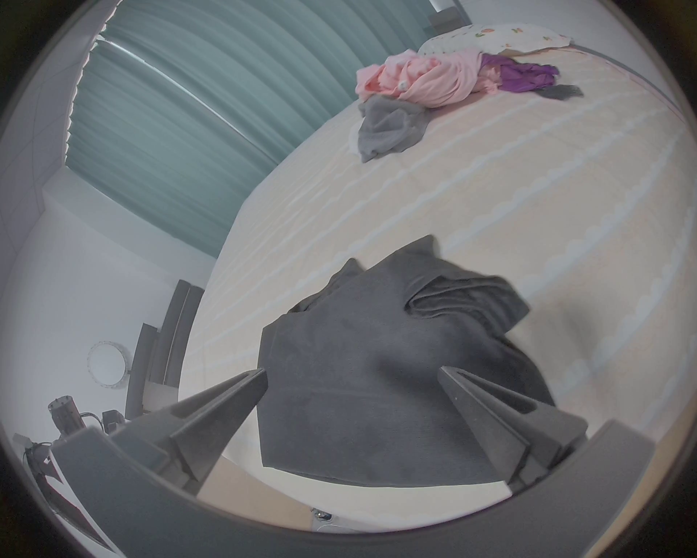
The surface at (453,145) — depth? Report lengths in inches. ~8.8 inches.
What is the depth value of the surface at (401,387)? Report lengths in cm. ~13.0 centimetres.
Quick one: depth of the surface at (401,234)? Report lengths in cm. ~21.7 centimetres.
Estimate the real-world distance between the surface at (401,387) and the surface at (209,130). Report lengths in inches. ~75.9 inches.
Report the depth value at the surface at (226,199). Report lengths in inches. ~62.9 inches.
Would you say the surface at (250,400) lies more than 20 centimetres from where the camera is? No.
